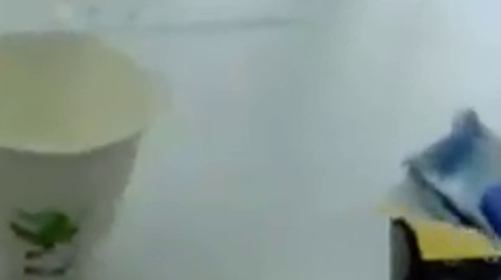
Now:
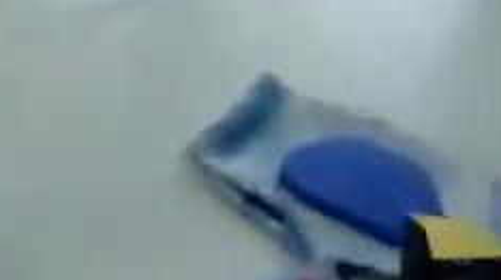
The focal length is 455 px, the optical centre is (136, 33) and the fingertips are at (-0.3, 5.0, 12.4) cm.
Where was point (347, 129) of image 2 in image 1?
out of view
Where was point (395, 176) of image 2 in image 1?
out of view
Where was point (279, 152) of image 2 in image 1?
[481, 184]
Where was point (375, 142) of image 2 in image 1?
out of view
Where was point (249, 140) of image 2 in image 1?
[457, 166]
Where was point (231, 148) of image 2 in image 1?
[445, 171]
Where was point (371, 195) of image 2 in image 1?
out of view
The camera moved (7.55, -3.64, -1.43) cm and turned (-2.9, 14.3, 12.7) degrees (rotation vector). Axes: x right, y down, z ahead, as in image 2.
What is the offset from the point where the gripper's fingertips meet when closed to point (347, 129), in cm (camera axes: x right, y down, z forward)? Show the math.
Match in image 1: out of view, so can't triangulate
Depth: about 28.1 cm
Right of the camera: about 14.4 cm
Down from the camera: about 6.5 cm
From the fingertips = (right, down, depth) - fingertips = (14.4, 6.5, 28.1) - (-0.3, 5.0, 12.4) = (14.7, 1.5, 15.7) cm
Between the fingers? no
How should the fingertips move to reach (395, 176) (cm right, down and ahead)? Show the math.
Match in image 1: out of view, so can't triangulate
Depth: about 23.5 cm
Right of the camera: about 15.8 cm
Down from the camera: about 8.7 cm
From the fingertips = (right, down, depth) - fingertips = (15.8, 8.7, 23.5) - (-0.3, 5.0, 12.4) = (16.1, 3.7, 11.1) cm
Between the fingers? no
